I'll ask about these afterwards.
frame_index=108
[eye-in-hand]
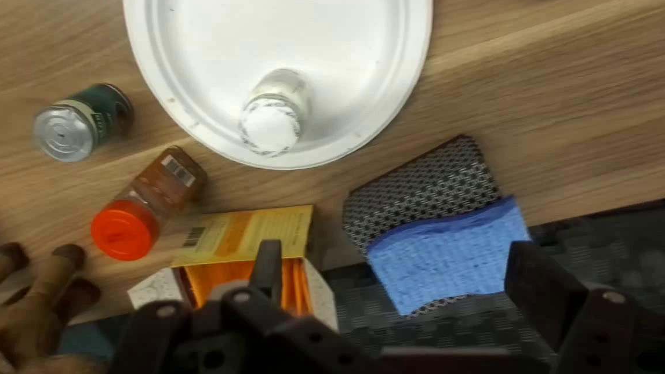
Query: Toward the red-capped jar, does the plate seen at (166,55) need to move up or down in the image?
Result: down
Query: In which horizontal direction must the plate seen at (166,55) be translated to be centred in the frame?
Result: right
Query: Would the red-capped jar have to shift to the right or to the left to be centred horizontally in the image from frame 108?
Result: right
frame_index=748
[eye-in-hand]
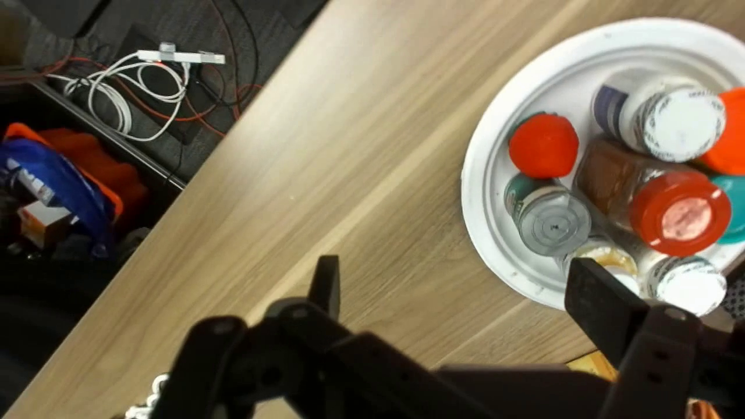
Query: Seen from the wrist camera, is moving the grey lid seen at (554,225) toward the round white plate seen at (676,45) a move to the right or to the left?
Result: right
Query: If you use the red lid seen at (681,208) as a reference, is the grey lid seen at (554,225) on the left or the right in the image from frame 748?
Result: left
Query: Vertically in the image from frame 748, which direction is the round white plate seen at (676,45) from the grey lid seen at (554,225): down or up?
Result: up
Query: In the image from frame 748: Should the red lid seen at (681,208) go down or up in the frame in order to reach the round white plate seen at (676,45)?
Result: up
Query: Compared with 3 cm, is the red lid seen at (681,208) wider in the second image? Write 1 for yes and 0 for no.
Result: 1
